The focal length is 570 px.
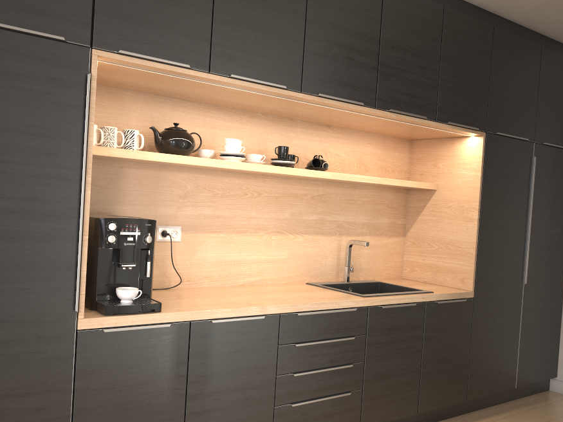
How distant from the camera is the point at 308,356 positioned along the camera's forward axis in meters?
2.93

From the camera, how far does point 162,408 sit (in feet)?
7.99

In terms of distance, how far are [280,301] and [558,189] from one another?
2648mm

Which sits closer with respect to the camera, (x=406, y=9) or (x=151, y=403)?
(x=151, y=403)

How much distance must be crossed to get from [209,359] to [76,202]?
93cm

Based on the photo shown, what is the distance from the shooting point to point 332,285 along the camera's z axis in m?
3.65

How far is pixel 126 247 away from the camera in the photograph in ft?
7.92

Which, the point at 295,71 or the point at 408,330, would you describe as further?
the point at 408,330

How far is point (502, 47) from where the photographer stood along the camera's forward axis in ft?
12.6

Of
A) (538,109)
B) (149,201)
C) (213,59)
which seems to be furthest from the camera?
(538,109)

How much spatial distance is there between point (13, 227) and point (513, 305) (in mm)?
3395

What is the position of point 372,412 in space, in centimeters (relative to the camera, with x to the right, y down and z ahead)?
(52, 115, 325)

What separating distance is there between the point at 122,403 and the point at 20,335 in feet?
1.70

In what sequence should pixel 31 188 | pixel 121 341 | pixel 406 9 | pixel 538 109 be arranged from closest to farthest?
pixel 31 188, pixel 121 341, pixel 406 9, pixel 538 109

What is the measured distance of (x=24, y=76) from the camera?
6.68 ft

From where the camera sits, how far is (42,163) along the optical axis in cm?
209

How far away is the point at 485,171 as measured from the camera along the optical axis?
3.80 meters

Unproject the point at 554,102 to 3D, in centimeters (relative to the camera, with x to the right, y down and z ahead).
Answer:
(202, -80, 429)

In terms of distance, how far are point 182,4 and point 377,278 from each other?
242cm

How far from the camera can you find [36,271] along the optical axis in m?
2.09

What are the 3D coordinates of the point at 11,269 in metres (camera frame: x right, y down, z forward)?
(-0.98, 0.21, 2.04)

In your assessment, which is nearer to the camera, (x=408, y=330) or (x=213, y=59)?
(x=213, y=59)

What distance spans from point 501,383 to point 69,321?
123 inches
